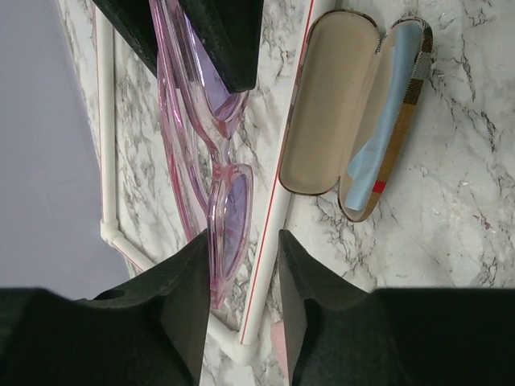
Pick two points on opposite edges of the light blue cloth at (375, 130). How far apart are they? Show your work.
Actual size ≈ 14.5 cm
Edges: (349, 208), (413, 23)
Apparent size = √((413 − 349)² + (208 − 23)²) = 196 px
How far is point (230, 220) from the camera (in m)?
0.12
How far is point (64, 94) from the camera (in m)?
0.61
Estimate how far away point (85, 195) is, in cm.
63.6
